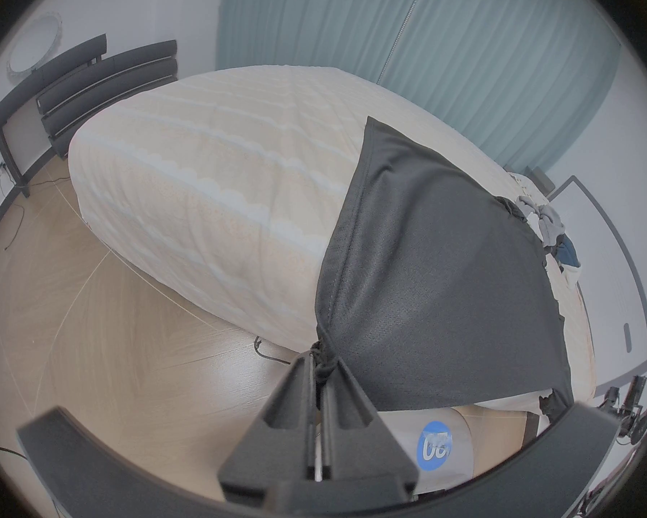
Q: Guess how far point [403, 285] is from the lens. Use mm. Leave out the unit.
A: 159
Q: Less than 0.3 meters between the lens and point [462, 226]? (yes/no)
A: Yes.
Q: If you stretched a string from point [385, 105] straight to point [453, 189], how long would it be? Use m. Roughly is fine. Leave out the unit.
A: 0.50
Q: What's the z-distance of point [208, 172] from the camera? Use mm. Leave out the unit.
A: 149
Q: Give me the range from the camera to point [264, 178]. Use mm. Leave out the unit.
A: 164
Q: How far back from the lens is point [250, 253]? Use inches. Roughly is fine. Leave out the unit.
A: 6
